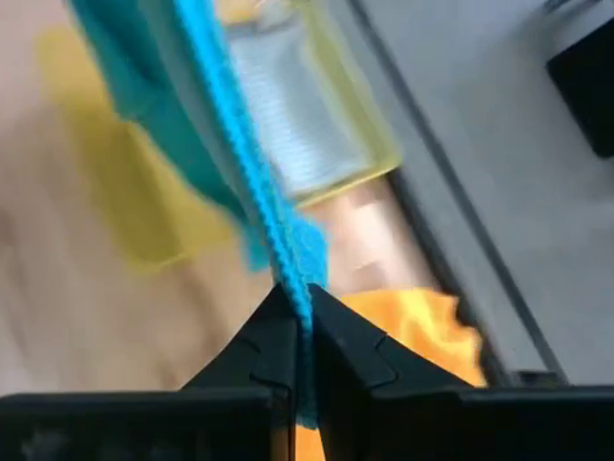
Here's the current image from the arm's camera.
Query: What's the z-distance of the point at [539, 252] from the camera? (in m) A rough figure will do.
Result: Roughly 1.94 meters
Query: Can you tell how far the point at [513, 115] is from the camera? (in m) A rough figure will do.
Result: Roughly 2.16 meters
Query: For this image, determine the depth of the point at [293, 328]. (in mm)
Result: Roughly 78 millimeters
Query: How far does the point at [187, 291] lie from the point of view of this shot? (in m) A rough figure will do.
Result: Roughly 0.33 meters
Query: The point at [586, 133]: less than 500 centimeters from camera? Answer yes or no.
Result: Yes
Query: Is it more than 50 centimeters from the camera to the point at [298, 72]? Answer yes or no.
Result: No
